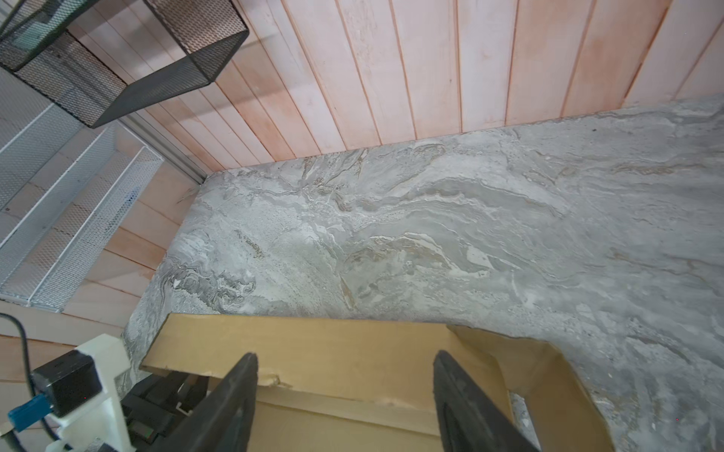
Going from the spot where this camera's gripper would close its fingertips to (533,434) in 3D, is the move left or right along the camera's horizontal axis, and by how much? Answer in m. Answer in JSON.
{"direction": "right", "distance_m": 0.177}

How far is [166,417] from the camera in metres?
0.22

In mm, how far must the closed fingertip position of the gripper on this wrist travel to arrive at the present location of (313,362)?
90

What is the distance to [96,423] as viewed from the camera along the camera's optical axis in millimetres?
204

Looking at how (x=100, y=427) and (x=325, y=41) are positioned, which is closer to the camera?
(x=100, y=427)

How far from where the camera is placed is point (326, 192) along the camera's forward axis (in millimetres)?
499

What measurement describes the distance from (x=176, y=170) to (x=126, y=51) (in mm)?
299

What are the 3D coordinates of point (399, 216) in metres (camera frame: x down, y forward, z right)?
(-0.008, 0.406, 0.088)

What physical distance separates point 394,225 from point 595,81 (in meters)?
0.32

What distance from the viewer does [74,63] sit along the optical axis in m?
0.43

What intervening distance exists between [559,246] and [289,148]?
514 millimetres

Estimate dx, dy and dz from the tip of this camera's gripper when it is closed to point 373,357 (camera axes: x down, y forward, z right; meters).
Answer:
(0.029, 0.063, 0.019)

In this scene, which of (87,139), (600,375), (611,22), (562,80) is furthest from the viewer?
(87,139)

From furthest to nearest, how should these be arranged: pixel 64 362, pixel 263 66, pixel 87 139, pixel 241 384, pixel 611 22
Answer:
pixel 87 139 > pixel 263 66 > pixel 611 22 > pixel 64 362 > pixel 241 384

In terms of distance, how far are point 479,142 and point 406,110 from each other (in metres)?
0.13

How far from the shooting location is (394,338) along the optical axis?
16.0cm

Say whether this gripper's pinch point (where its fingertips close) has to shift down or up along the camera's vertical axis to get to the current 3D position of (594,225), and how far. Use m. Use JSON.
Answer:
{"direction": "up", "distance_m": 0.046}

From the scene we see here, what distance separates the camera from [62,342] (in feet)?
1.71

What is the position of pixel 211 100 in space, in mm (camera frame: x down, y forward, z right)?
(-237, 528, -276)

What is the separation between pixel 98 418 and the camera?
8.04 inches

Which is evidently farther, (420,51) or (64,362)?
(420,51)

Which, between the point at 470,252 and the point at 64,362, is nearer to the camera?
the point at 64,362

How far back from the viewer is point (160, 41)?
0.44 m

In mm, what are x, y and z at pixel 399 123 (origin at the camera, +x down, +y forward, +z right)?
(-169, 462, 101)

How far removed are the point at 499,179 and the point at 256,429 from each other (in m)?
0.45

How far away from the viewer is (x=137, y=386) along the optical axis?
0.25 m

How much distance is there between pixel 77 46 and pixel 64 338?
53.2 cm
